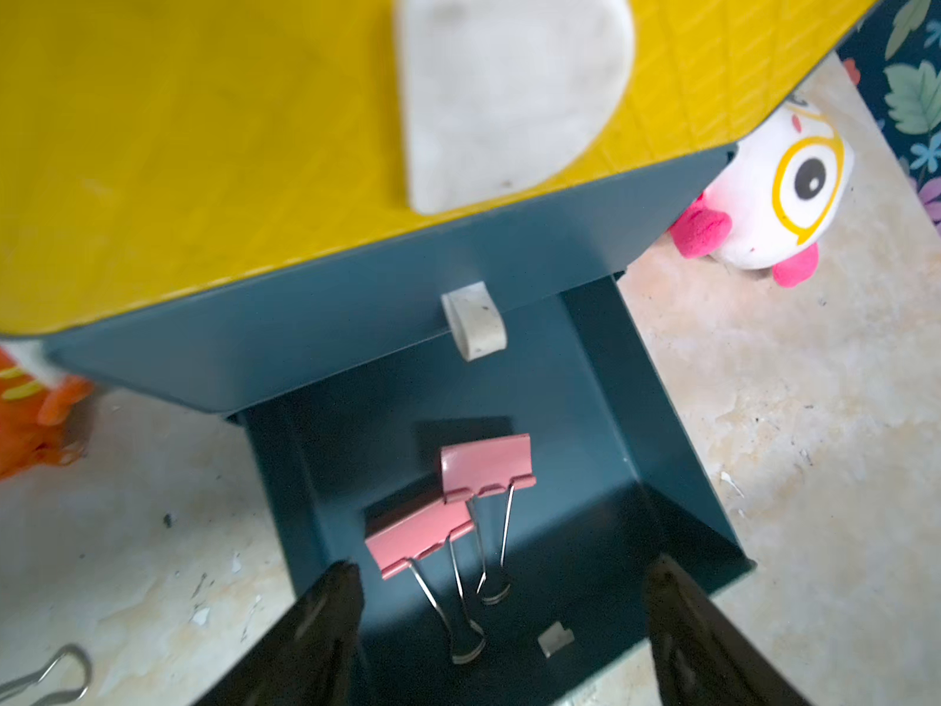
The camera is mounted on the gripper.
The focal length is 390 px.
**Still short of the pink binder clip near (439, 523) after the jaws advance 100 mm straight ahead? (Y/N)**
N.

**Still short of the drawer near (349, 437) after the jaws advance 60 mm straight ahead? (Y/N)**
Y.

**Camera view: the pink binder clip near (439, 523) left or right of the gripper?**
left

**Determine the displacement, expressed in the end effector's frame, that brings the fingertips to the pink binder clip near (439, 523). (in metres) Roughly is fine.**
0.04 left, 0.07 down and 0.08 forward

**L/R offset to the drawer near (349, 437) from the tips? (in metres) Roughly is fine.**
0.09 left

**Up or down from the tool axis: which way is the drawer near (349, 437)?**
down

